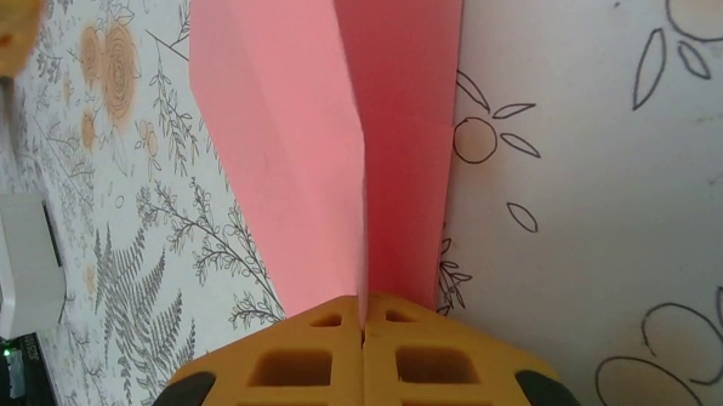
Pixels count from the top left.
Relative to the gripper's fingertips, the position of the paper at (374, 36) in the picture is higher.
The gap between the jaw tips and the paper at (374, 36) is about 2 inches.
